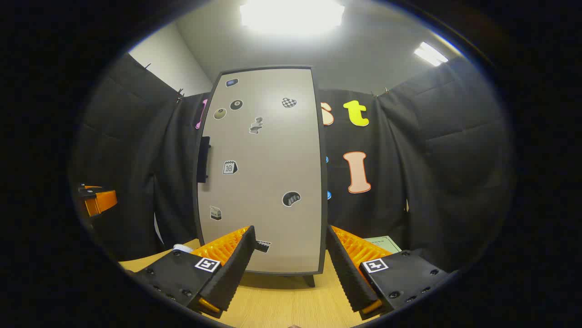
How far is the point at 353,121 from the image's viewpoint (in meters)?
0.89

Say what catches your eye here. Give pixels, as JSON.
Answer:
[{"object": "green book", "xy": [382, 243]}]

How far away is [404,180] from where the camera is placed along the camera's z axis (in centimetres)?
65.0

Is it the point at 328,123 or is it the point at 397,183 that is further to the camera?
the point at 328,123

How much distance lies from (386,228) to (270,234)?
2.411 feet

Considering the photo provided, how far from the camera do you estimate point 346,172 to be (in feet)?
2.76

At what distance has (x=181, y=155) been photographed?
838mm

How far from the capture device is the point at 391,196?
686 millimetres

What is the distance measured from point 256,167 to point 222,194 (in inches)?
5.09

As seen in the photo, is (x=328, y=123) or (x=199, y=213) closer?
(x=199, y=213)

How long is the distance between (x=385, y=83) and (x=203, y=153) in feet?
9.02

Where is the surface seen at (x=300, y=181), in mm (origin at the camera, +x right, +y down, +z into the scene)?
(23, 42, 359)

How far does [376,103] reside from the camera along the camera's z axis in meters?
0.86

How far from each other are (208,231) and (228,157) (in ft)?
0.84

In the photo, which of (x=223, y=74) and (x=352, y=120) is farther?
(x=352, y=120)

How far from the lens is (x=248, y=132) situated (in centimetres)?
38.1

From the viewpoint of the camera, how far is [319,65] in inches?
65.31

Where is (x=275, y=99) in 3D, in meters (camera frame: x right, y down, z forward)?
(-0.050, -0.234, 0.395)
